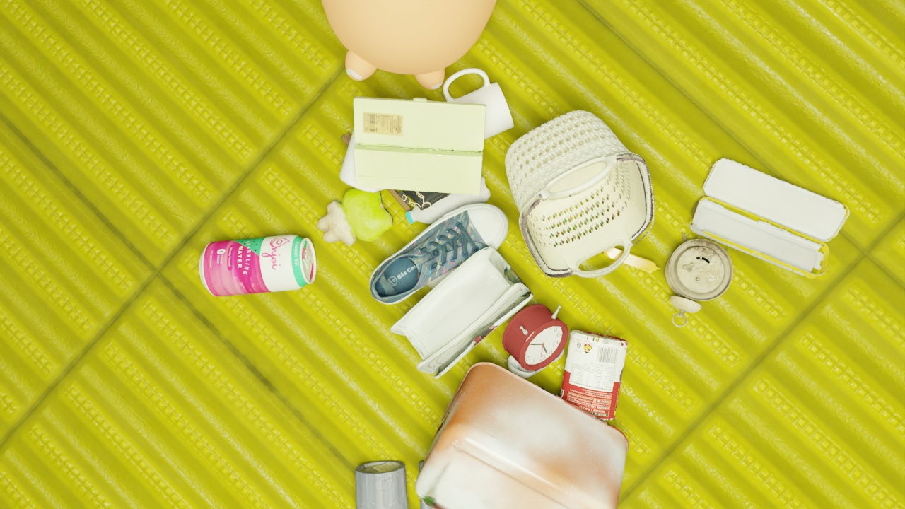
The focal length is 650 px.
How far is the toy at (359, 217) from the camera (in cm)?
104.1
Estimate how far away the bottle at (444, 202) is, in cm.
102.5
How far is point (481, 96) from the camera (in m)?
0.966
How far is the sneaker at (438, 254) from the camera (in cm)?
95.6
